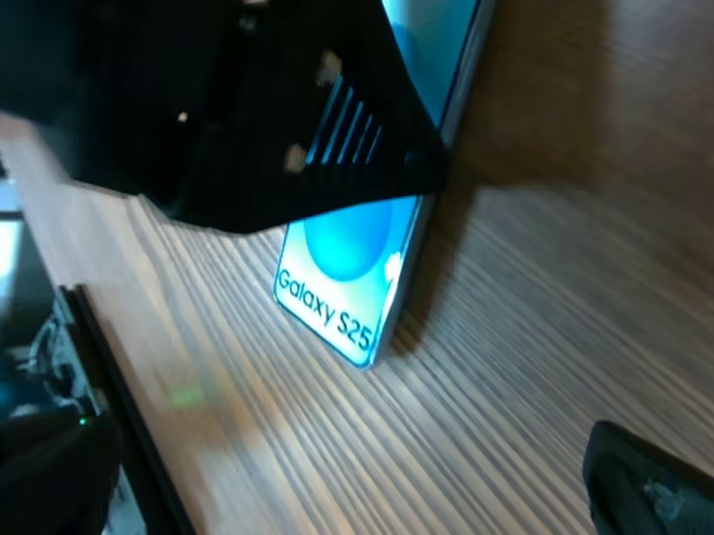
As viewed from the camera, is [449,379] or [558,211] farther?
[449,379]

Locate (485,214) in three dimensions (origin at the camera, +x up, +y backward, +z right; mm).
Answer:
(17, -157, 42)

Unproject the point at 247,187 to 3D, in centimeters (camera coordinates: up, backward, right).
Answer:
(1.6, -9.8, -2.2)

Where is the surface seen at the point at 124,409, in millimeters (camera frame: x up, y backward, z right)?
(-105, -353, -172)

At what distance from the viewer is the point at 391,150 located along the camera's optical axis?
0.458 ft

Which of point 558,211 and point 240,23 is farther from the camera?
point 558,211

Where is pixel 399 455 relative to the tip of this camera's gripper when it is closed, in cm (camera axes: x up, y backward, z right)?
(-3.8, -9.2, 1.7)

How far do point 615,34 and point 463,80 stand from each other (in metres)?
0.04

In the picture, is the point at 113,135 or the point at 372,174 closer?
the point at 113,135

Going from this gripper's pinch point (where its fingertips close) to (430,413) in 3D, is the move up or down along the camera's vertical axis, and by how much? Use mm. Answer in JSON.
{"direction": "down", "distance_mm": 19}

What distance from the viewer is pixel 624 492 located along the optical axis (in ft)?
0.27

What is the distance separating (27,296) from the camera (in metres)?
2.14

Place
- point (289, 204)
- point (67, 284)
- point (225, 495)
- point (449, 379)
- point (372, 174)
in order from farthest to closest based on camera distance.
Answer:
point (67, 284)
point (225, 495)
point (449, 379)
point (372, 174)
point (289, 204)

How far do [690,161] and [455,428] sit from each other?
10.8 cm

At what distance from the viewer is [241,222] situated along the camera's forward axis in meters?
0.10

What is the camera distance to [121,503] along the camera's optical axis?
1.039ft

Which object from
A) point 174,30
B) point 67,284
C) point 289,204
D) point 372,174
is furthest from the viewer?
point 67,284

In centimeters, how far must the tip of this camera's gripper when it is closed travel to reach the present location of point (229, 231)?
5.0

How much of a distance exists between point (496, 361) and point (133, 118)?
0.12 meters

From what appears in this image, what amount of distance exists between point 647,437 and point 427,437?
0.07 meters

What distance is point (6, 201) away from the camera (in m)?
1.80

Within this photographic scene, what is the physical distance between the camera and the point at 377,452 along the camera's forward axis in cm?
19.5

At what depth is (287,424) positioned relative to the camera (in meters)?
0.23

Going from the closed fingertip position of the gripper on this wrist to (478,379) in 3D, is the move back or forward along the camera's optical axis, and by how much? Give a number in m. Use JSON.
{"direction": "forward", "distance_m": 0.067}

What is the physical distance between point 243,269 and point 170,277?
8.4 centimetres

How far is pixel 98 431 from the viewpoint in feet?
0.29

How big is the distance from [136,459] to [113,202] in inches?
7.49
